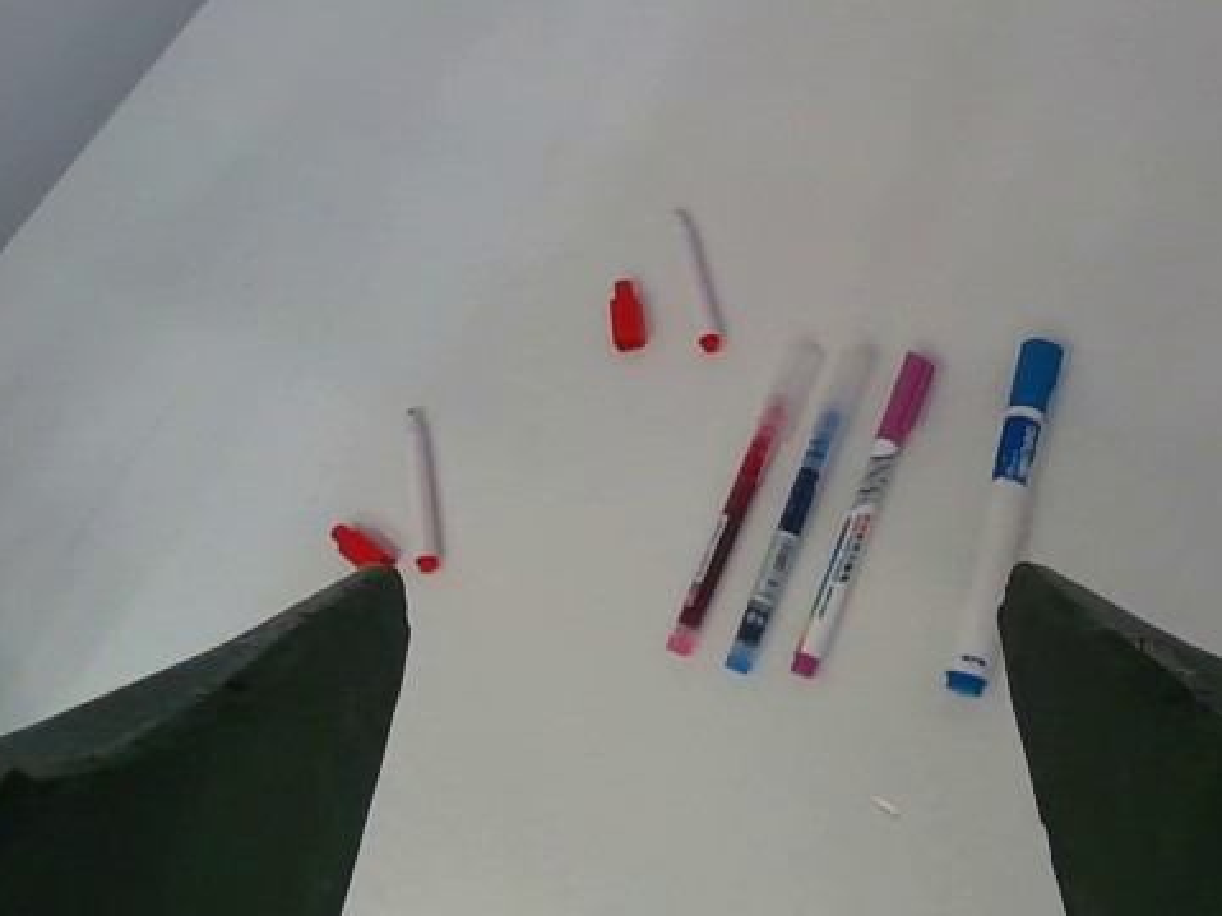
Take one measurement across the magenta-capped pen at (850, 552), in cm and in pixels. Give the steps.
Real span ≈ 13.8 cm
Edges: (806, 674), (924, 356)
Span in pixels = √((924 - 806)² + (674 - 356)²) = 339 px
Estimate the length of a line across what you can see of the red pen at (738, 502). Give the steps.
Real span ≈ 14.5 cm
Edges: (671, 651), (810, 344)
Span in pixels = √((810 - 671)² + (651 - 344)²) = 337 px
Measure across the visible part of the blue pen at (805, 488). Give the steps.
Real span ≈ 14.8 cm
Edges: (734, 670), (862, 344)
Span in pixels = √((862 - 734)² + (670 - 344)²) = 350 px
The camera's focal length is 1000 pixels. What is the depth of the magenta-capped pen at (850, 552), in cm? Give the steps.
Distance from the camera = focal length · real span / span in pixels = 1000 · 13.8 / 339 = 40.7 cm
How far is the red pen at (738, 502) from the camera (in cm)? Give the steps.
Distance from the camera = focal length · real span / span in pixels = 1000 · 14.5 / 337 = 43.0 cm
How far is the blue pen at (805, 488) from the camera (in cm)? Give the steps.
Distance from the camera = focal length · real span / span in pixels = 1000 · 14.8 / 350 = 42.3 cm
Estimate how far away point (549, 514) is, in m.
0.44
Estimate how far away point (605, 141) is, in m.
0.52
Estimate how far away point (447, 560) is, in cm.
44.4
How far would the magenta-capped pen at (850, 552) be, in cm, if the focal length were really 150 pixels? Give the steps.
Distance from the camera = focal length · real span / span in pixels = 150 · 13.8 / 339 = 6.1 cm
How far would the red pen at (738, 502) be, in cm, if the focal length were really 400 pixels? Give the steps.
Distance from the camera = focal length · real span / span in pixels = 400 · 14.5 / 337 = 17.2 cm
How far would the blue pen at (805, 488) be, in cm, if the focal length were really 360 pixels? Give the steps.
Distance from the camera = focal length · real span / span in pixels = 360 · 14.8 / 350 = 15.2 cm
